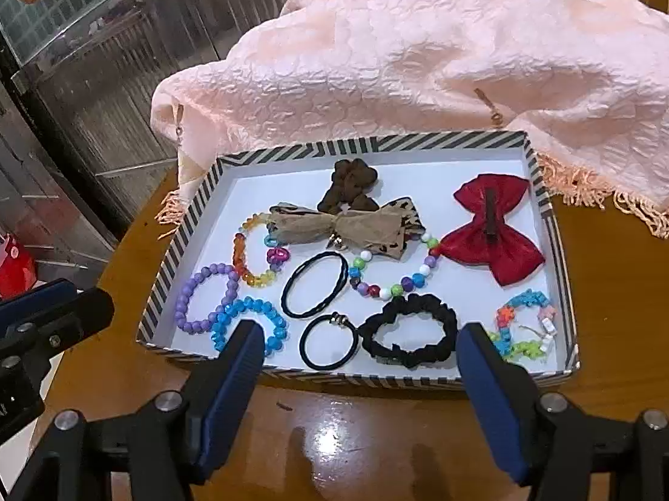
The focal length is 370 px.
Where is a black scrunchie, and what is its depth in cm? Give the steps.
Position in the image: (415, 302)
Edge pixels: (362, 343), (456, 319)
Size in the image = √((456 − 362)² + (343 − 319)²) = 97 px
Physical size ≈ 6.8 cm
Distance = focal length × physical size / size in the image = 370 × 6.8 / 97 = 25.9 cm
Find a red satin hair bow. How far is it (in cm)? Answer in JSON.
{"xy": [489, 196], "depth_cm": 29.8}
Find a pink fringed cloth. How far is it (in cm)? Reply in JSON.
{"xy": [415, 37], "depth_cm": 35.0}
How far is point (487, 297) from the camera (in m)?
0.26
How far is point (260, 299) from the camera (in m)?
0.30
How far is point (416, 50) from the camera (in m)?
0.35
